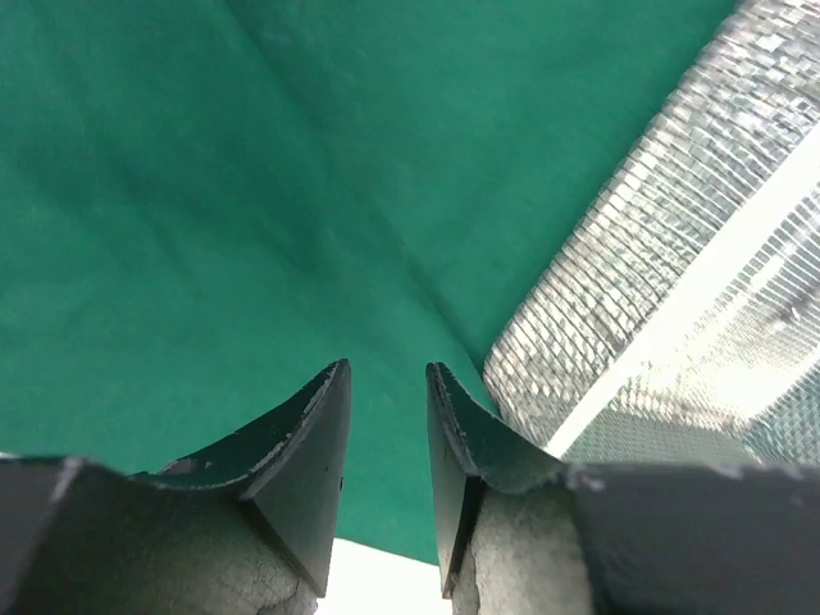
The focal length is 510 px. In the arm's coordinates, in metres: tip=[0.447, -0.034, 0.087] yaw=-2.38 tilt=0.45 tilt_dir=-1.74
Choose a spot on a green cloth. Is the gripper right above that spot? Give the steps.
Green cloth: pixel (254, 191)
Where the gripper would land: (336, 266)
Gap right in the picture ≈ -0.026 m
Gap up in the picture ≈ 0.035 m
Picture right, in the arm's axes = (cos(yaw), sin(yaw)) = (cos(-2.38), sin(-2.38)) = (-0.724, -0.690)
Picture up, in the arm's axes = (-sin(yaw), cos(yaw)) = (0.690, -0.724)
Move = gap right * picture right + gap up * picture up = -0.026 * (-0.724, -0.690) + 0.035 * (0.690, -0.724) = (0.043, -0.007) m
Target = tip + move = (0.447, -0.034) + (0.043, -0.007) = (0.490, -0.041) m
Distance to move = sqrt(0.043^2 + (-0.007)^2) = 0.044 m
Lined up (within 0.02 m)? 0.044 >= 0.02, so no
